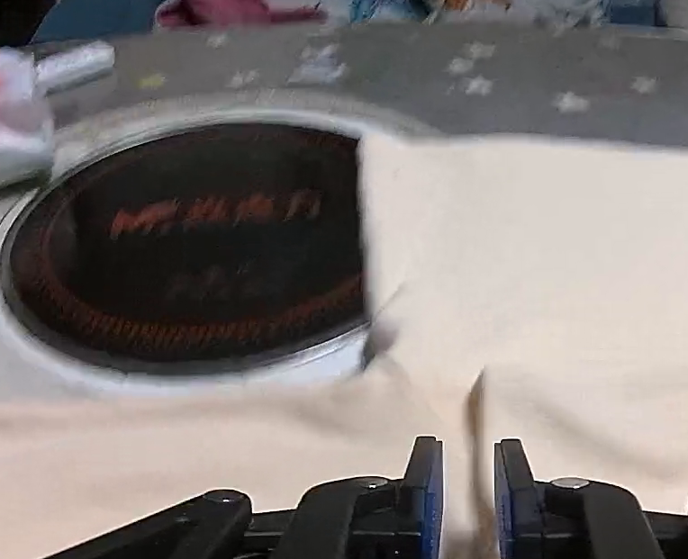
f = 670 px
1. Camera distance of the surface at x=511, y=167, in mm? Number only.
366
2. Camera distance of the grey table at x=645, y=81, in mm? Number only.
525
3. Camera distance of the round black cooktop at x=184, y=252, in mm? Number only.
322
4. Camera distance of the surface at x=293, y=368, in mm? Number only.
256
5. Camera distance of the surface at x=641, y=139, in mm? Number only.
423
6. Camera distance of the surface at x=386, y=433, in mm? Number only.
213
